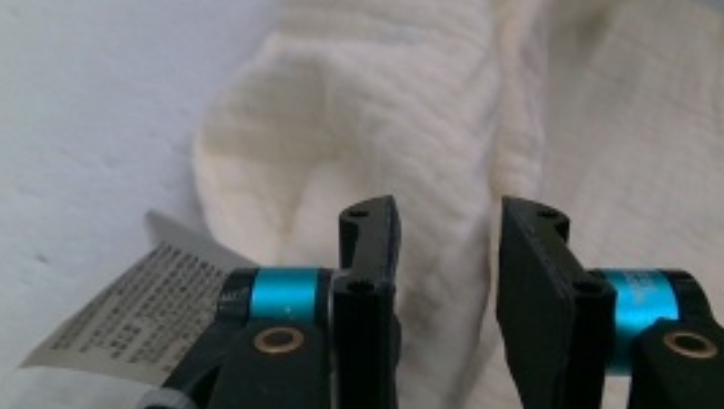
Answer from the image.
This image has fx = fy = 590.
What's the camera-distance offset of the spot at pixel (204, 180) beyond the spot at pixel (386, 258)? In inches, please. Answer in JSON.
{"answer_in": 2.3}
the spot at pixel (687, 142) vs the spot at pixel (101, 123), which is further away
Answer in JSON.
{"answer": "spot at pixel (687, 142)"}
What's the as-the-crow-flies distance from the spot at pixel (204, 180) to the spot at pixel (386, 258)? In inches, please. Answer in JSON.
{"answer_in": 2.9}
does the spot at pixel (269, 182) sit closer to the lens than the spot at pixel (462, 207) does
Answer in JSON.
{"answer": false}
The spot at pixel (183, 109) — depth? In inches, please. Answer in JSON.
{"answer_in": 6.4}
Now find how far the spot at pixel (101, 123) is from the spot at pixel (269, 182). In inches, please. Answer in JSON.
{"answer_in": 1.9}
